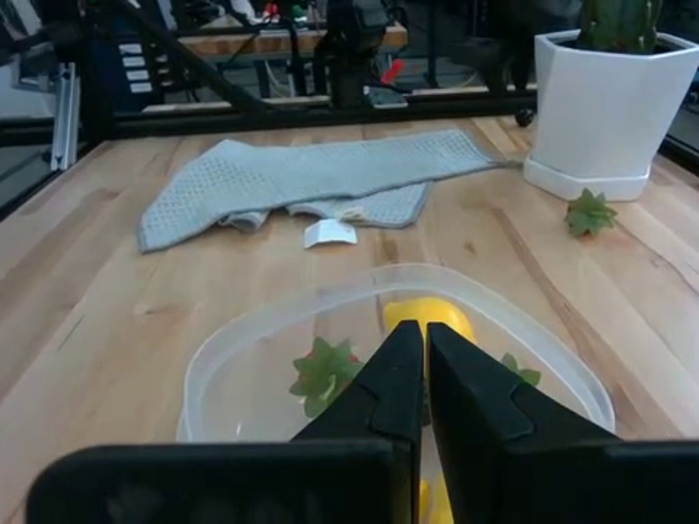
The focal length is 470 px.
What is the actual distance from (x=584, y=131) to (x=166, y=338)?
388mm

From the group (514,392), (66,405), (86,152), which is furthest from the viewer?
(86,152)

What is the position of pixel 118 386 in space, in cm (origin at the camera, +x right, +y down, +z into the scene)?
(-13.6, 7.4, 29.3)

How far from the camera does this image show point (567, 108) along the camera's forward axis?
41.7cm

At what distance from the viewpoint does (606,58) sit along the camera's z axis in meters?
0.373

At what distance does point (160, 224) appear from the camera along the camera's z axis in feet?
1.478

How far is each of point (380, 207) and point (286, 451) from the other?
1.427ft

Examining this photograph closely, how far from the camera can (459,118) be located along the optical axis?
695 mm

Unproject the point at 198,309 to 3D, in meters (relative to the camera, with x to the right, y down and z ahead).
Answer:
(-0.107, 0.034, 0.352)

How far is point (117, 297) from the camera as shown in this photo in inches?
14.57

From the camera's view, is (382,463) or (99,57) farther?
(99,57)

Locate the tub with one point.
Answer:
(382, 329)

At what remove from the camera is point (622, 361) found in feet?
0.898

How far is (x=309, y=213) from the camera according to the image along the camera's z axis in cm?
46.3

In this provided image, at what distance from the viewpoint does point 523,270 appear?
36.2cm

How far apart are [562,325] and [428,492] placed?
182 mm

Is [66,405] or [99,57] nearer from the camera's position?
[66,405]

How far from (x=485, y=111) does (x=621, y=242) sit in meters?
0.391
